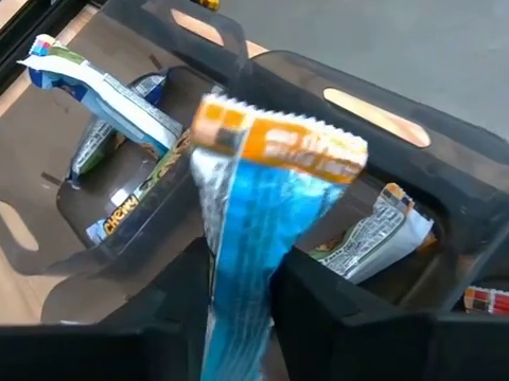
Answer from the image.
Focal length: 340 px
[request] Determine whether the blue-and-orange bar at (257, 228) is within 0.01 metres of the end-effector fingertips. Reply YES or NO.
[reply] NO
